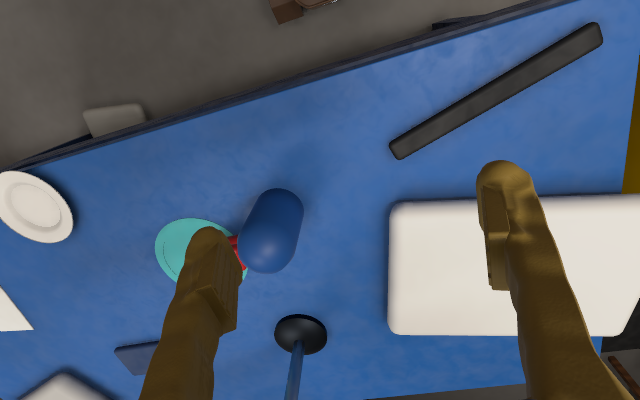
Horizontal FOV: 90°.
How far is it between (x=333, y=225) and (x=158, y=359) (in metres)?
0.513

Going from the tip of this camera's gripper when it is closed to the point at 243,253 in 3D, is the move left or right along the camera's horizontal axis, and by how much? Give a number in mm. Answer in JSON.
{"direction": "left", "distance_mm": 121}

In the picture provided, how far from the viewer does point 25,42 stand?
1234 mm

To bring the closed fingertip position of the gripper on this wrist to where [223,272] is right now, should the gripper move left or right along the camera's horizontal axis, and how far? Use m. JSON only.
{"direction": "left", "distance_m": 0.048}

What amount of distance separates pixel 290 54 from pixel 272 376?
1.047 m

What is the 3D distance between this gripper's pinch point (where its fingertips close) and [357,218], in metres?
0.452

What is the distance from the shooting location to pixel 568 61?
0.426 meters

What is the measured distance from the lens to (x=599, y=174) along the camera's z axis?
1.679 feet

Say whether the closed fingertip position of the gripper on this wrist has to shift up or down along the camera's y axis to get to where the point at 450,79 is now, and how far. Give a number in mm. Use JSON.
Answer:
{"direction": "up", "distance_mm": 183}

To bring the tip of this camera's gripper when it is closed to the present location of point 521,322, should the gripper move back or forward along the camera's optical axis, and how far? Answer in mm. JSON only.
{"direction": "back", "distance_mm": 68}

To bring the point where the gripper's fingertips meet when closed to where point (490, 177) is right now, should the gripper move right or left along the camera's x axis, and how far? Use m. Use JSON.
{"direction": "right", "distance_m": 0.046}

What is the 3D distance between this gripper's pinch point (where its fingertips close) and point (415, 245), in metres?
0.437

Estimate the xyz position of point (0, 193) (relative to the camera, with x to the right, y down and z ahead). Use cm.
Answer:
(-59.4, -1.2, 60.0)

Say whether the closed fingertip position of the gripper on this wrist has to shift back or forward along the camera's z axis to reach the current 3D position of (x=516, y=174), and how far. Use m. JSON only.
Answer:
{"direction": "back", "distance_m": 0.029}

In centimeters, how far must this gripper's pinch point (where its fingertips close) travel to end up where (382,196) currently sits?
43.5

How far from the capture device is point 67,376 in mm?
853

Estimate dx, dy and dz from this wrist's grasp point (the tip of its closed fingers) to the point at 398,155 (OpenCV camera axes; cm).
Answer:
(11.1, -8.0, 36.9)

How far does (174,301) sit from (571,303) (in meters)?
0.107

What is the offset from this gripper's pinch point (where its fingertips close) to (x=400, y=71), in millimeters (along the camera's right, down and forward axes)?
(105, -195, 329)

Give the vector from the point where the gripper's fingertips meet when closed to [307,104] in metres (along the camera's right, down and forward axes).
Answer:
(-0.030, -0.157, 0.360)
